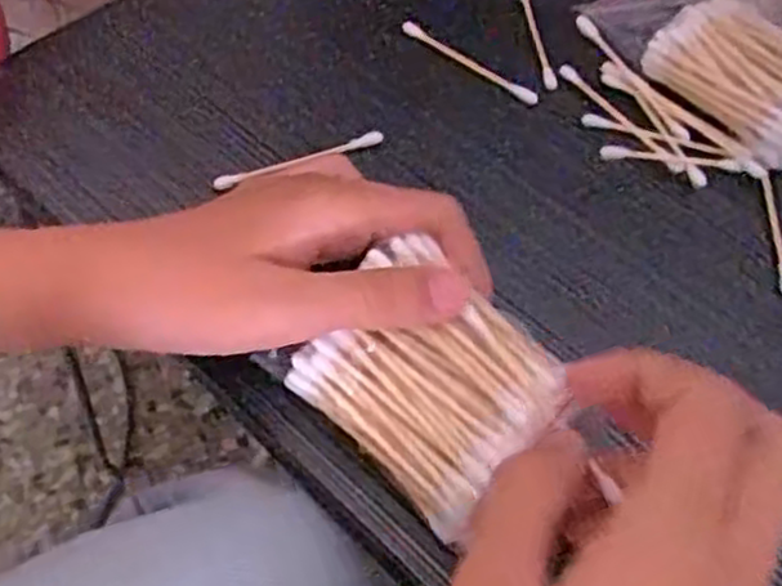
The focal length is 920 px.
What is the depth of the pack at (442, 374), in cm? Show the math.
Opposite edges: (358, 264), (536, 438)
Physical size ≈ 7.4 cm
Size in the image = √((536 - 358)² + (438 - 264)²) = 249 px
Depth = focal length · physical size / size in the image = 920 · 7.4 / 249 = 27.3 cm
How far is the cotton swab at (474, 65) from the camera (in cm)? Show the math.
Opposite edges: (402, 25), (538, 103)
Physical size ≈ 6.9 cm
Size in the image = √((538 - 402)² + (103 - 25)²) = 157 px
Depth = focal length · physical size / size in the image = 920 · 6.9 / 157 = 40.4 cm
